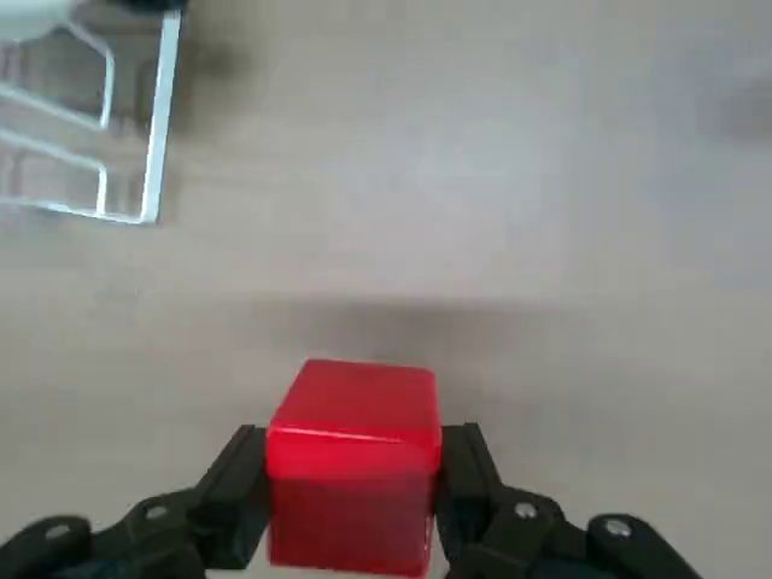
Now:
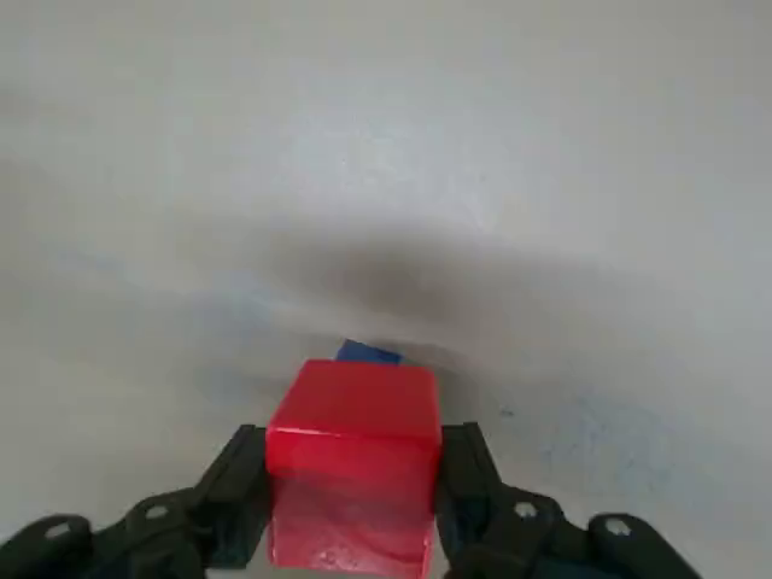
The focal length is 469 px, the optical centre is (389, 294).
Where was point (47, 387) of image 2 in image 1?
[513, 195]
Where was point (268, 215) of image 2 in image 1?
out of view
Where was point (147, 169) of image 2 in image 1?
out of view
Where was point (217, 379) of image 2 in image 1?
[686, 147]
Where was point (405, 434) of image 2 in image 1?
moved
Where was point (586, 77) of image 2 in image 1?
out of view
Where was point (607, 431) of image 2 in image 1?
out of view
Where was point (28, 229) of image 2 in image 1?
[483, 39]
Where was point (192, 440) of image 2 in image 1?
[664, 218]
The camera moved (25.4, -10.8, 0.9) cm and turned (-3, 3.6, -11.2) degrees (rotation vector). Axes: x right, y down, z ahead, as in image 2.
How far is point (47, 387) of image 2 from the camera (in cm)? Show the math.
Match in image 1: (513, 195)
Lens distortion: small
With the camera's turn undone = (513, 195) rotated by (3, -3.6, 11.2) degrees = (502, 194)
Shift in x = 502 - 47 = 455 px
Pixels from centre = 502 - 389 = 113 px
Depth = (focal length * move right - pixels from centre * move ahead) / shift = (469 * 25.4 - 113 * 0.9) / 455 = (11912.6 - 101.7) / 455 = 11810.9 / 455 = 26.0 cm
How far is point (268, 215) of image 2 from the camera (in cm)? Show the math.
Match in image 1: out of view, so can't triangulate
Depth by eye ~ 23.8 cm
